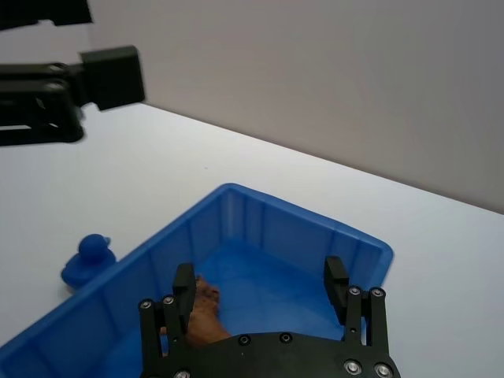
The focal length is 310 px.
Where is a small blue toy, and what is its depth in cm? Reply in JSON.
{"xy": [90, 255], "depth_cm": 30.0}
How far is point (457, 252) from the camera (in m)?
0.359
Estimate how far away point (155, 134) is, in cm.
58.5
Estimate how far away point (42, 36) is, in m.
0.644
